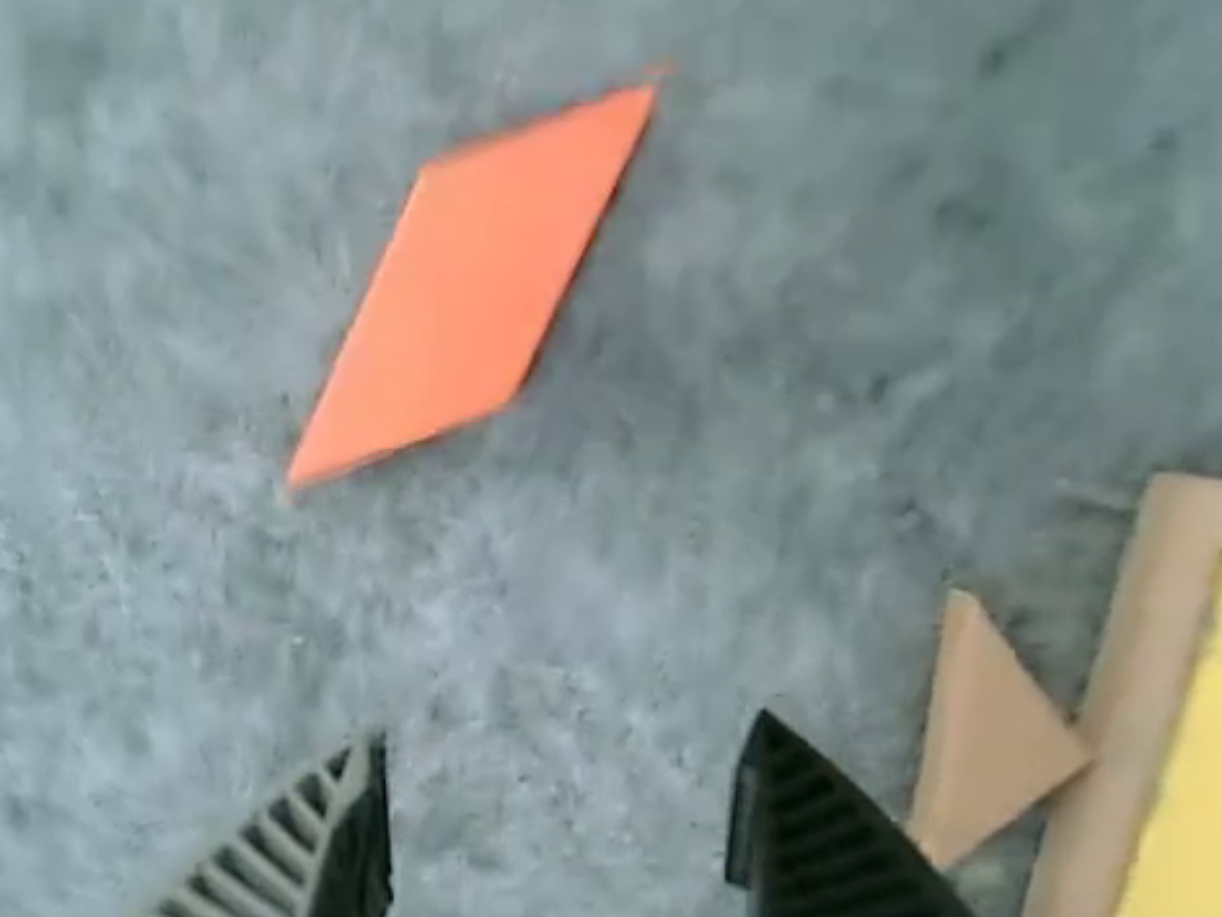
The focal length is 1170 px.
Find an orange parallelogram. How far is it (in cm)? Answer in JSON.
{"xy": [469, 281], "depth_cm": 16.2}
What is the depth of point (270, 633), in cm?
18.1
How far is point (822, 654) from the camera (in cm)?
18.0
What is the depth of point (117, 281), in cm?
16.8
